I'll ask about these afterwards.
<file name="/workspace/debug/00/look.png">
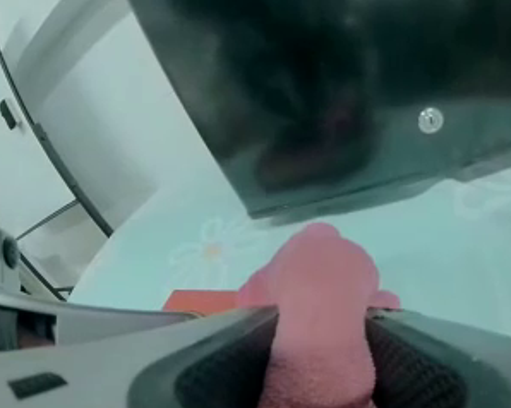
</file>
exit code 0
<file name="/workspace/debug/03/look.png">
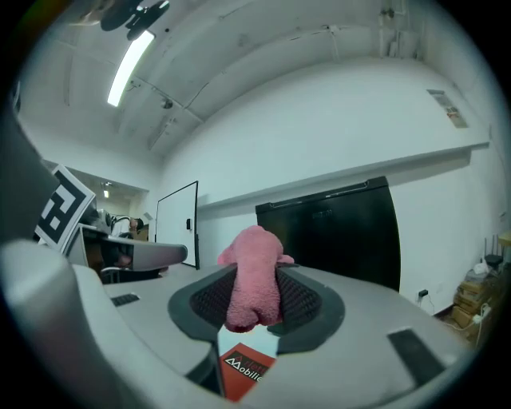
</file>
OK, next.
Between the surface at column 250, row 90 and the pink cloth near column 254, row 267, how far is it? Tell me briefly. Just about 206 cm.
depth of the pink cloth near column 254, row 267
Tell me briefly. Roughly 9 cm.
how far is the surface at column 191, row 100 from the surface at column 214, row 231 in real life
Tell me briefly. About 189 cm apart.
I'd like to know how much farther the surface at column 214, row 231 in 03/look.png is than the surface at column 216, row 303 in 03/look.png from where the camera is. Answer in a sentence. My estimate is 127 cm.
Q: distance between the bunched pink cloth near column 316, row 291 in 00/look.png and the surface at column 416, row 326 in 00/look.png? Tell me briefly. Close to 4 cm.
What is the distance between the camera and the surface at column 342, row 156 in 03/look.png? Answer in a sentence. I'd estimate 71 cm.
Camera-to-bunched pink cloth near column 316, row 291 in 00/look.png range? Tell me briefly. About 10 cm from the camera.
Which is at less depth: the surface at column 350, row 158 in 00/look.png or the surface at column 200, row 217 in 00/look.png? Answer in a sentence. The surface at column 350, row 158 in 00/look.png is in front.
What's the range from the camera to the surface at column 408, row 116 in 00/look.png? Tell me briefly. About 17 cm from the camera.
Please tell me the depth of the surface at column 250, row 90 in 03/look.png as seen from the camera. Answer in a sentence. That's 135 cm.
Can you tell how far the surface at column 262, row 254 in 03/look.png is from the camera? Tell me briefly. Close to 10 cm.
